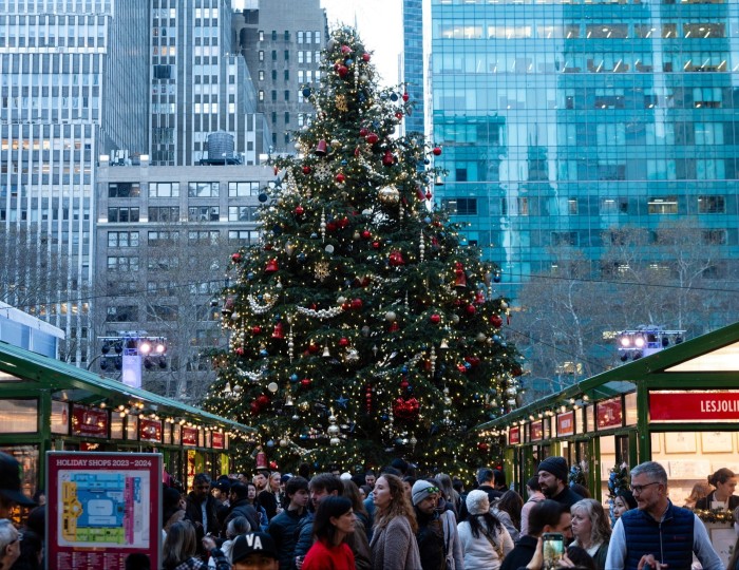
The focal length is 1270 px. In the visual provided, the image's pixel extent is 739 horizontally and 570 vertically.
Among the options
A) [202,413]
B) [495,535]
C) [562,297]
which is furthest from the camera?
[562,297]

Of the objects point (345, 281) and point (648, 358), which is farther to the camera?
point (345, 281)

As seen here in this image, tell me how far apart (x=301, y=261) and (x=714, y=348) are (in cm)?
1703

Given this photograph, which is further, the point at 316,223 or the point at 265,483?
the point at 316,223

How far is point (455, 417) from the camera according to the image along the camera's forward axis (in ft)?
101

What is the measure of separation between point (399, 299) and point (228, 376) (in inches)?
175

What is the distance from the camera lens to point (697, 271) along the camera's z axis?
235 feet

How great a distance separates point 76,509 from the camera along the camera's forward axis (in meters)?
7.74

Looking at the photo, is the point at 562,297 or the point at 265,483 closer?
the point at 265,483

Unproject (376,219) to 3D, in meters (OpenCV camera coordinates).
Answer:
(0.17, -1.66, 31.94)

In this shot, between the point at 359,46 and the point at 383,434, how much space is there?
9.82 metres

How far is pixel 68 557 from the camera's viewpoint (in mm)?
7703

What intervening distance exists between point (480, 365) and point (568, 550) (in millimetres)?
24439

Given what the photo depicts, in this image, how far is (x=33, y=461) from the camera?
14.8 m

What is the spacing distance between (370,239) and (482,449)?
5.89 m

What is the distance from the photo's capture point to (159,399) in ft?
77.1

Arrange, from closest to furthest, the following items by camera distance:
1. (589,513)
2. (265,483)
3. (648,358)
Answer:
(589,513) → (648,358) → (265,483)

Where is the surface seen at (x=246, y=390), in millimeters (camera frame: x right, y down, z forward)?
(-2944, 2515, 30312)

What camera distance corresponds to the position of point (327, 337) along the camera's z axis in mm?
28562

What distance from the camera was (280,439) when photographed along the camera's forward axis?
29.4 m

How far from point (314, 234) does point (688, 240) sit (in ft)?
157

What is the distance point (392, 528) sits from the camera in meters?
9.32

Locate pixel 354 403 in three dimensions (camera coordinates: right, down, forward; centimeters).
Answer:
(-35, 274, 2919)
